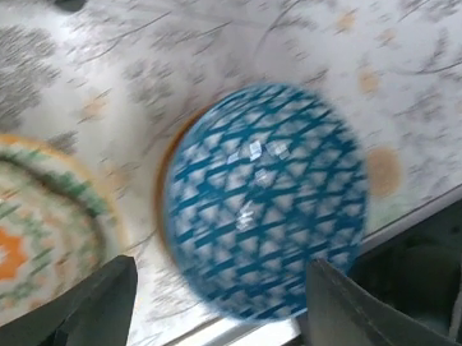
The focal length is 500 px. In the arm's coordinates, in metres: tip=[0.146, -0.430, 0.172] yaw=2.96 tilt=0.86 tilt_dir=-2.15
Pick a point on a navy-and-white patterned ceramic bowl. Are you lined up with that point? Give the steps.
Navy-and-white patterned ceramic bowl: at (266, 188)
Spot straight below the gripper: (109, 185)
Gap right in the picture ≈ 0.084 m
Gap up in the picture ≈ -0.001 m
Picture right, in the arm's axes = (cos(yaw), sin(yaw)) = (cos(2.96), sin(2.96)) = (-0.984, 0.181)
Picture up, in the arm's axes = (-sin(yaw), cos(yaw)) = (-0.181, -0.984)
Move = gap right × picture right + gap up × picture up = 0.084 × (-0.984, 0.181) + (-0.001) × (-0.181, -0.984) = (-0.082, 0.016) m
New position = tip + move = (0.146, -0.430) + (-0.082, 0.016) = (0.064, -0.414) m
Length of the move = √((-0.082)² + 0.016²) = 0.084 m
Lined up (within 0.02 m)? 0.084 ≥ 0.02, so no
